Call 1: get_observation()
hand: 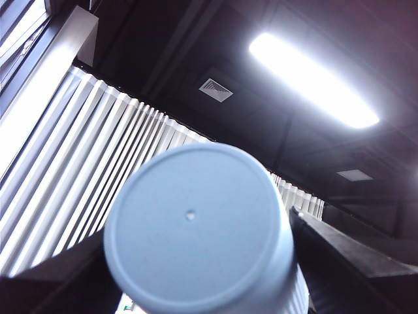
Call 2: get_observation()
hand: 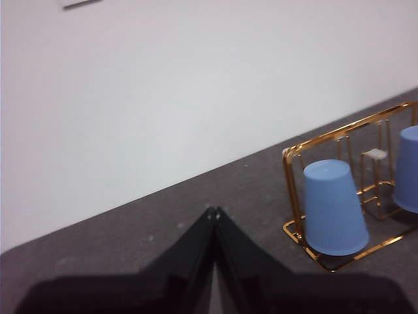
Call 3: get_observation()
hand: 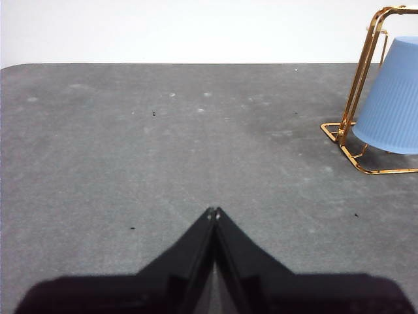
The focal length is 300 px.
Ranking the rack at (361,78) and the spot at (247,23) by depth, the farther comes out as the spot at (247,23).
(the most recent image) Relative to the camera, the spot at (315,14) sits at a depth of 0.683 metres.
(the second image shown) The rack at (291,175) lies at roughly 0.428 metres from the camera.
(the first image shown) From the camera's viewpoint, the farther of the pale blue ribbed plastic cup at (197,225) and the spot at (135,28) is the spot at (135,28).
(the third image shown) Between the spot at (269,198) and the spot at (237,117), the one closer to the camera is the spot at (269,198).
